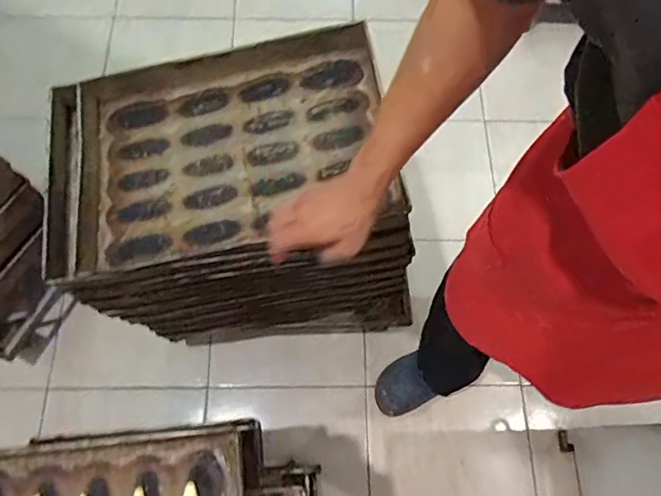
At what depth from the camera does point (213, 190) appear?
2.776 feet

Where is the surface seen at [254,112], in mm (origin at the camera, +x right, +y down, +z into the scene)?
(-130, -234, 883)

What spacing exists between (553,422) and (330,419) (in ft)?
1.82

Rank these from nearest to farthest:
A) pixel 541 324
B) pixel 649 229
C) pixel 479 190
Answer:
1. pixel 649 229
2. pixel 541 324
3. pixel 479 190

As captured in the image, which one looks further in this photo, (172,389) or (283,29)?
(283,29)

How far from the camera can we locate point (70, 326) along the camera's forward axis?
1338 mm

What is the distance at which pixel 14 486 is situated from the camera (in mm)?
622

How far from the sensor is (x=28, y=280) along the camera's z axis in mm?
1200

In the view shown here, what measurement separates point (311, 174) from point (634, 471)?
1069 mm

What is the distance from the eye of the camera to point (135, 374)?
131.7 cm

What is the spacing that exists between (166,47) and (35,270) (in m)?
0.94

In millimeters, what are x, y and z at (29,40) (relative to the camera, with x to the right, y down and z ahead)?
(-1014, -701, 1728)

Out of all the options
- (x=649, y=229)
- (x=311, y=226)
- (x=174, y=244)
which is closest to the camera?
(x=649, y=229)

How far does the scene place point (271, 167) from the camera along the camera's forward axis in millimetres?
851

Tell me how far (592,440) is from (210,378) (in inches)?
37.87

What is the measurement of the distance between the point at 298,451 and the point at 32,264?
0.77m

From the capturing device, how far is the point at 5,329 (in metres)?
1.21

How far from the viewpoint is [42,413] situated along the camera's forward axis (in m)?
1.26

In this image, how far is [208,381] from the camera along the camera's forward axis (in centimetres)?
130.9

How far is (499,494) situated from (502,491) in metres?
0.01

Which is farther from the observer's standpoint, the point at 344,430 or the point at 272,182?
the point at 344,430

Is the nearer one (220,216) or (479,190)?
(220,216)

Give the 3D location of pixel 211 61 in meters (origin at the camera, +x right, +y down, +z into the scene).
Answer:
(-0.203, -0.318, 0.873)
